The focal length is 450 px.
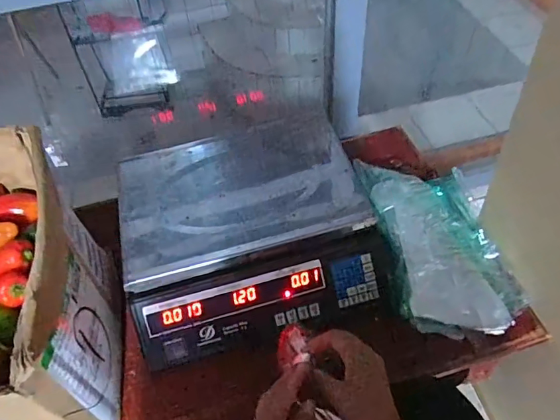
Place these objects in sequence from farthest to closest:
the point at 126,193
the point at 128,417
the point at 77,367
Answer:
the point at 126,193
the point at 128,417
the point at 77,367

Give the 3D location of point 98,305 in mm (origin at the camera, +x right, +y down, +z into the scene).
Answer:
(-219, 115, 540)

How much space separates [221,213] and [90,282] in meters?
0.188

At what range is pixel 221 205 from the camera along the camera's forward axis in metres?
0.629

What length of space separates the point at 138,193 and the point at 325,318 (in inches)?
12.57

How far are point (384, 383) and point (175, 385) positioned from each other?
273 mm

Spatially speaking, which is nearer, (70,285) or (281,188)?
(70,285)

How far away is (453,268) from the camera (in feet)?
2.001

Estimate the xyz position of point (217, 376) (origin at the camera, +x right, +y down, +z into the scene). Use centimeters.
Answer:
(-8.2, 21.8, 58.4)

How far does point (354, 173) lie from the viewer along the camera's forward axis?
637 millimetres

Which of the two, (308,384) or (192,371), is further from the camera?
(192,371)

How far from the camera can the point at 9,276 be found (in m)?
0.465

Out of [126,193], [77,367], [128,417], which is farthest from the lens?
[126,193]

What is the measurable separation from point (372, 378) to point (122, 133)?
6.897ft

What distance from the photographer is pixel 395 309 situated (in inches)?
23.73

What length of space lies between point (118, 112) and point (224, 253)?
1692mm

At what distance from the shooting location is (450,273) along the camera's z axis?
0.609m

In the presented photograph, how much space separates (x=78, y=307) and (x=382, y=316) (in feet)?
1.246

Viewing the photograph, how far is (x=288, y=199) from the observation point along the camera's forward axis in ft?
2.032

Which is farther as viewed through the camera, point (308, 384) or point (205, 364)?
point (205, 364)

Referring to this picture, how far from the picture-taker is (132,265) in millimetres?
579

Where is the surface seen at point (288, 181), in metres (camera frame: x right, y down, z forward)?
(0.012, -0.040, 0.636)

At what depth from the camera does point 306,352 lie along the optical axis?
1.672 feet
